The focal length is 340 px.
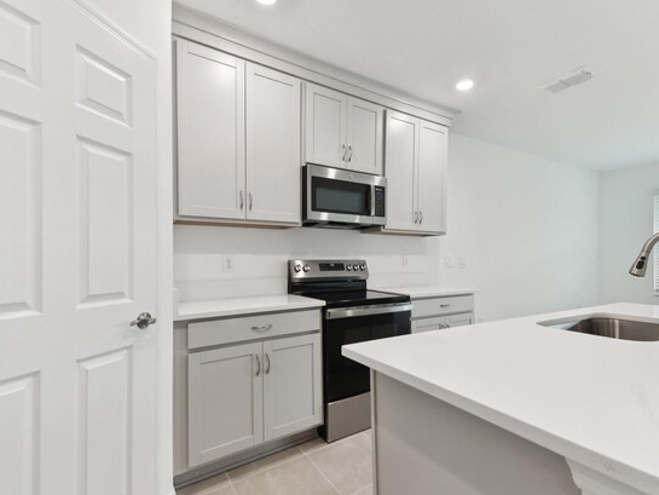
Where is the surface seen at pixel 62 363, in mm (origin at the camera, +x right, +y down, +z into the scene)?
(-919, 403, 1229)

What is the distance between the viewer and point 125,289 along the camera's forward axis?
1454mm

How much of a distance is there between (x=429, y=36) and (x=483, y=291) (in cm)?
269

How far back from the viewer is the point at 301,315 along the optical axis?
2.07m

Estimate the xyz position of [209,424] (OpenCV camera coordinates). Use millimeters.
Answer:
(-612, 915, 1782)

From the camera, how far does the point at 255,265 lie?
8.15ft

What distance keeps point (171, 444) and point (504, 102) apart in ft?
11.1

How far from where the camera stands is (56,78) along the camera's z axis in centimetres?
122

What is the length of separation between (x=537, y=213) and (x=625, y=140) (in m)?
1.19

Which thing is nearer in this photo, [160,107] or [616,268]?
[160,107]

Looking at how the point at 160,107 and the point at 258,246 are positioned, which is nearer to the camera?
the point at 160,107

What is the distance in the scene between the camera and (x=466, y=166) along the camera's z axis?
3654mm

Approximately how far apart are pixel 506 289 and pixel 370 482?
2.98 m

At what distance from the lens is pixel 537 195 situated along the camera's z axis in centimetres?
429

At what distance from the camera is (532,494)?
599mm

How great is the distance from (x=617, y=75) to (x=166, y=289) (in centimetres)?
333

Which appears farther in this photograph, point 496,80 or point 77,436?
point 496,80

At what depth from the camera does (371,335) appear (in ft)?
7.50

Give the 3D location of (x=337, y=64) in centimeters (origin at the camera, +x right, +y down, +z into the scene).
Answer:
(7, -127, 239)

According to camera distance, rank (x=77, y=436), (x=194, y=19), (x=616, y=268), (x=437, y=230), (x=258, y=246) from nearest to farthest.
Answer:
1. (x=77, y=436)
2. (x=194, y=19)
3. (x=258, y=246)
4. (x=437, y=230)
5. (x=616, y=268)

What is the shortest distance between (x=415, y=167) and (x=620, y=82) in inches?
65.5

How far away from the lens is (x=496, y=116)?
315cm

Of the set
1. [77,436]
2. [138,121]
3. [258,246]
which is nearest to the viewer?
[77,436]
